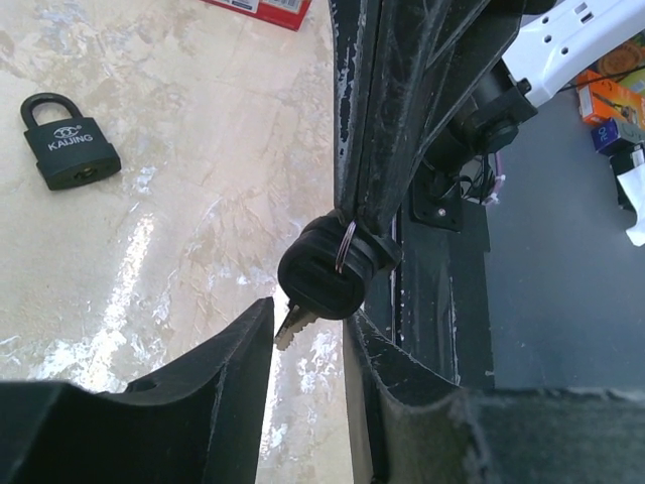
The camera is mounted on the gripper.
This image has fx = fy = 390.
Would a depth camera at this viewpoint give the key located at column 298, row 317 a lesser depth reading than the black padlock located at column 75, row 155? Answer: yes
Which direction, left or right as seen in the image, should the black padlock be nudged to get it closer to the key located at column 298, row 317? Answer: right
If the black padlock were pushed to the left in the image, would it end up nearer the photo's centre? Answer: no
